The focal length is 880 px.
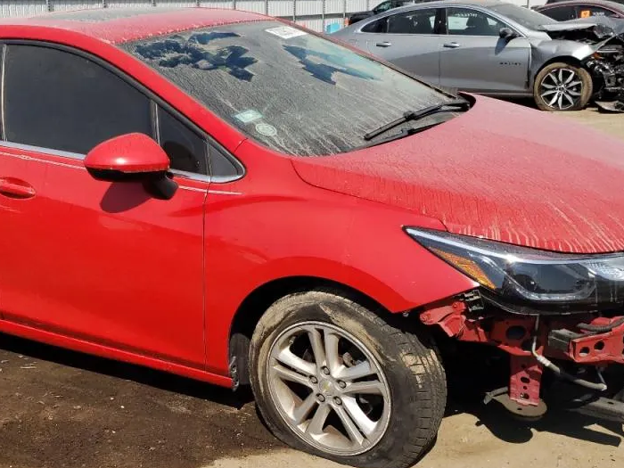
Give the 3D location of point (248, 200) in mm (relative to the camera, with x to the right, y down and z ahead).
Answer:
(-237, -125, 3257)

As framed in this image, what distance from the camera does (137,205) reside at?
11.3 feet

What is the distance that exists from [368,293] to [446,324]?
279 mm

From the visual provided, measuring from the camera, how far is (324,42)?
464 centimetres

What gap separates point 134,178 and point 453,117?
164 centimetres

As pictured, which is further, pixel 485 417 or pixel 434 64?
pixel 434 64

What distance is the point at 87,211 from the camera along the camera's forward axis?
11.7 feet

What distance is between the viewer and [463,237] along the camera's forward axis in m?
3.01

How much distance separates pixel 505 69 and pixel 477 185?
33.1ft

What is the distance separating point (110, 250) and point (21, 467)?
0.95m

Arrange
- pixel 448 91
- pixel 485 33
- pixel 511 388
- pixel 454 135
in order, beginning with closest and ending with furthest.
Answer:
pixel 511 388
pixel 454 135
pixel 448 91
pixel 485 33

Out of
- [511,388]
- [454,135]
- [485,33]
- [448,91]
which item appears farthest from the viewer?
[485,33]

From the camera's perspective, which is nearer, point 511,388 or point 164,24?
point 511,388

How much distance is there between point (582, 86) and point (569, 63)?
1.25 ft

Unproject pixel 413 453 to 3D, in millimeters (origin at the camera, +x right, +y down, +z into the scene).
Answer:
(369, 806, 3260)

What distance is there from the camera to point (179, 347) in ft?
11.7

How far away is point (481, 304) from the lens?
3.00m

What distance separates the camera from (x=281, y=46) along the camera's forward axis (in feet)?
13.9

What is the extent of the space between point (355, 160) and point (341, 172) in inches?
5.4

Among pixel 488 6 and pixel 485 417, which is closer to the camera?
pixel 485 417

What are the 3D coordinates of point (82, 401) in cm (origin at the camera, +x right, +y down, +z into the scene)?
(-107, 78, 399)

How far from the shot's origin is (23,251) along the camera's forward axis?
12.5ft

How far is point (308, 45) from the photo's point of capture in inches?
174
